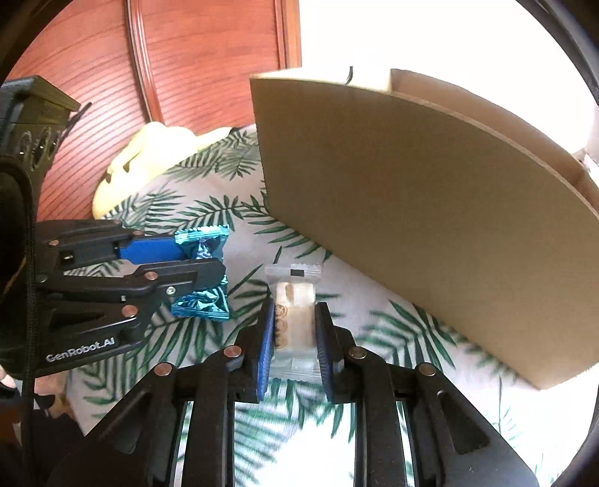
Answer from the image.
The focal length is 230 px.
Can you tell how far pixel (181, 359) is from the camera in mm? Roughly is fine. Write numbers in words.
One hundred twenty-two millimetres.
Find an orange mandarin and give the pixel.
Not in this picture.
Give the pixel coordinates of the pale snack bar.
(294, 318)
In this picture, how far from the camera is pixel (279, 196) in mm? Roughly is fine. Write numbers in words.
One hundred seventy-three millimetres.
